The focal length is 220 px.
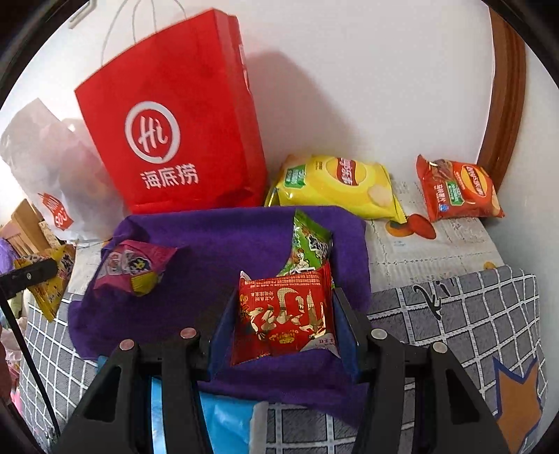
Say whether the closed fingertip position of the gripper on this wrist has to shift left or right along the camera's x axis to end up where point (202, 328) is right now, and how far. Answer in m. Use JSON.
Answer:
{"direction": "left", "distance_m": 0.033}

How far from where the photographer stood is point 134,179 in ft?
0.81

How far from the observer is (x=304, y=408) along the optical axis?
0.14 metres

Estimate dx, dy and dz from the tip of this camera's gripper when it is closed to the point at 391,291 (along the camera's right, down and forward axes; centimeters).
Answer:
(11.0, 1.9, 7.0)

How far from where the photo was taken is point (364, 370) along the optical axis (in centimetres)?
5.8

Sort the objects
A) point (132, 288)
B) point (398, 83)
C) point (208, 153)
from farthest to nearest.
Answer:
point (398, 83) > point (208, 153) > point (132, 288)

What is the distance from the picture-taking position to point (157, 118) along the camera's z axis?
183mm

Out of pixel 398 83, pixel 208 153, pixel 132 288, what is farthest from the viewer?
pixel 398 83

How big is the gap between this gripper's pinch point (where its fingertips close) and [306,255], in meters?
0.07

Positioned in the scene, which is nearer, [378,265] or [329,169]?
[378,265]

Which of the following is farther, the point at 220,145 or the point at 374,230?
the point at 374,230

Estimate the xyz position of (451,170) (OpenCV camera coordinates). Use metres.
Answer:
(0.286, -0.116, 0.273)

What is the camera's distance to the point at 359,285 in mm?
181

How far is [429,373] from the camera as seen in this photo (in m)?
0.05

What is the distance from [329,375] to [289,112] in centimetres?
33.9

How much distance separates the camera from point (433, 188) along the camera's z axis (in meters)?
0.27

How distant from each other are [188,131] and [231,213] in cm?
11.5

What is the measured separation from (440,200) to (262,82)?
0.32 metres

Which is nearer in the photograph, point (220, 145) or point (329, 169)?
point (220, 145)

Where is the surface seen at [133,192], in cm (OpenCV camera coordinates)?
(-23.0, -6.9, 26.4)

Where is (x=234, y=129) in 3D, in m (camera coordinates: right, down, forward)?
(-0.050, -0.110, 0.196)

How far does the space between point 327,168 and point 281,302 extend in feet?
0.77

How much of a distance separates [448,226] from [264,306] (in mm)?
317

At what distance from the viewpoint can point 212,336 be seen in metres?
0.07

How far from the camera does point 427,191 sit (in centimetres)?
28.3

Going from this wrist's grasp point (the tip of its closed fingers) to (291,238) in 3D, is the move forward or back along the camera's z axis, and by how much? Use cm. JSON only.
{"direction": "forward", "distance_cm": 12.5}

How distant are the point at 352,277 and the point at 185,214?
225 millimetres
